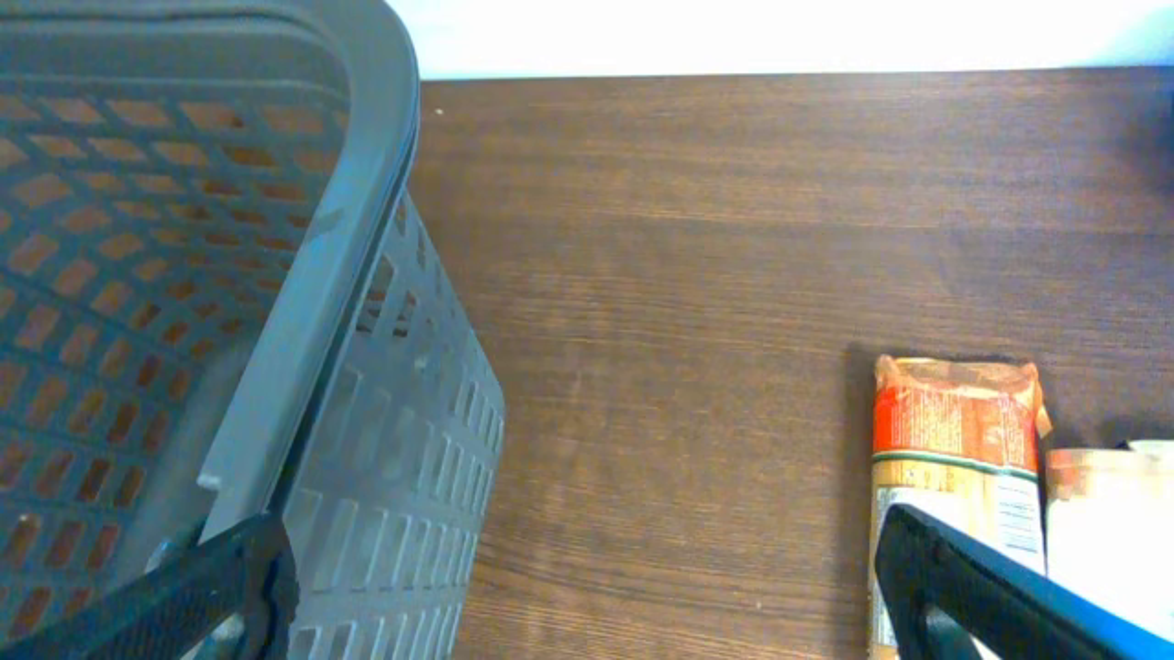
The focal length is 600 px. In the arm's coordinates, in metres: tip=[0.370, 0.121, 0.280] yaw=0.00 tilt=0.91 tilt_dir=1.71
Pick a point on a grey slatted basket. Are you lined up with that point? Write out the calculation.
Grey slatted basket: at (222, 110)
Where the gripper would land if lowered straight down: (669, 592)
Offset right in the image ≈ -0.153 m
Offset up in the image ≈ 0.165 m
Image right, in the arm's axes = (cos(yaw), sin(yaw)) = (cos(0.00), sin(0.00)) = (1.000, 0.000)
Image up, in the arm's axes = (-sin(yaw), cos(yaw)) = (0.000, 1.000)
Move = offset right * image right + offset up * image up = -0.153 * (1.000, 0.000) + 0.165 * (0.000, 1.000) = (-0.153, 0.165) m
Goal = tip + move = (0.370, 0.121) + (-0.153, 0.165) = (0.217, 0.286) m
Length of the move = sqrt((-0.153)^2 + 0.165^2) = 0.225 m
Lined up (within 0.02 m)? 0.225 >= 0.02, so no
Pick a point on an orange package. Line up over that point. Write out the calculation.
Orange package: at (960, 415)
Where the gripper would land if lowered straight down: (669, 592)
Offset right in the image ≈ 0.171 m
Offset up in the image ≈ 0.092 m
Image right, in the arm's axes = (cos(yaw), sin(yaw)) = (cos(0.00), sin(0.00)) = (1.000, 0.000)
Image up, in the arm's axes = (-sin(yaw), cos(yaw)) = (0.000, 1.000)
Move = offset right * image right + offset up * image up = 0.171 * (1.000, 0.000) + 0.092 * (0.000, 1.000) = (0.171, 0.092) m
Goal = tip + move = (0.370, 0.121) + (0.171, 0.092) = (0.541, 0.213) m
Length of the move = sqrt(0.171^2 + 0.092^2) = 0.194 m
Lined up to begin with (within 0.02 m)? 0.194 >= 0.02, so no
